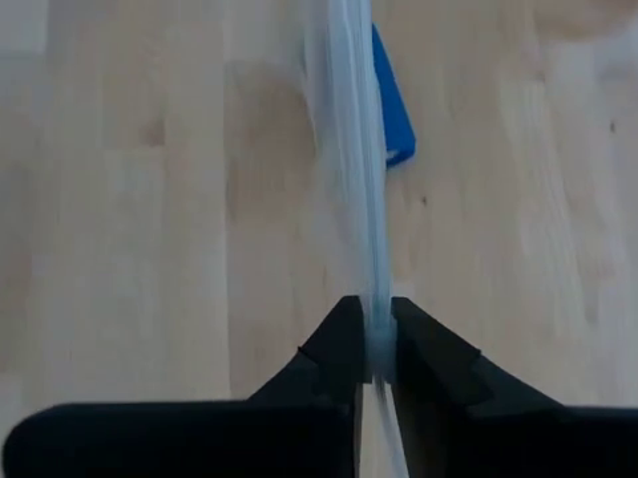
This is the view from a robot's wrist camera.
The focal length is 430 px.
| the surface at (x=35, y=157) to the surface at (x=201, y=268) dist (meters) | 0.141 |
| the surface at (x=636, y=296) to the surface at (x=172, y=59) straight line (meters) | 0.389 |
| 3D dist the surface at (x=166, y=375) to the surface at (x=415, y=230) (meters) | 0.195 |
